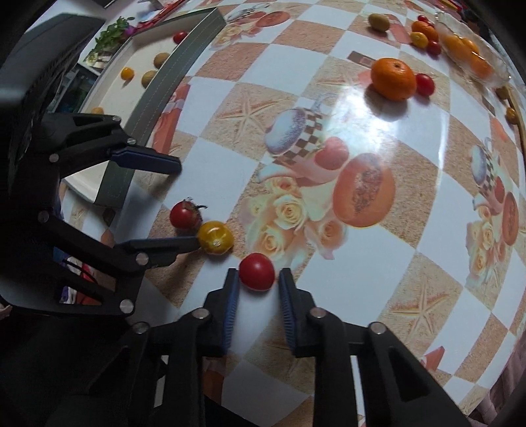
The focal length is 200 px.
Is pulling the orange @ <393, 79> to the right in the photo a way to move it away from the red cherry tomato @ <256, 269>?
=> Yes.
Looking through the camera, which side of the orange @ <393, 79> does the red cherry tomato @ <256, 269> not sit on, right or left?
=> Right.
